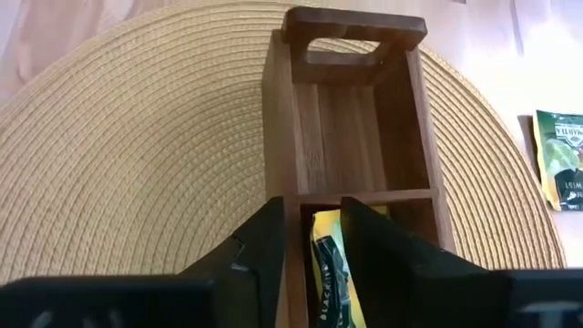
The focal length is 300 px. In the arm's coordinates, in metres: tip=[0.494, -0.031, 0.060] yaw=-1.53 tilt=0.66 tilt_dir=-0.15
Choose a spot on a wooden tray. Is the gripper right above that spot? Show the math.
Wooden tray: pixel (349, 128)
Going straight down, the gripper lands at: (313, 216)
Offset right in the image ~ 0.029 m
Offset up in the image ~ 0.055 m
Image right, in the arm's axes = (cos(yaw), sin(yaw)) = (cos(-1.53), sin(-1.53)) = (0.041, -0.999)
Image up, in the arm's axes = (-sin(yaw), cos(yaw)) = (0.999, 0.041)
Move = offset right * image right + offset up * image up = 0.029 * (0.041, -0.999) + 0.055 * (0.999, 0.041) = (0.056, -0.027) m
Target = tip + move = (0.494, -0.031) + (0.056, -0.027) = (0.550, -0.058) m
Distance to move = sqrt(0.056**2 + (-0.027)**2) = 0.062 m
Lined up (within 0.02 m)? 0.062 >= 0.02, so no
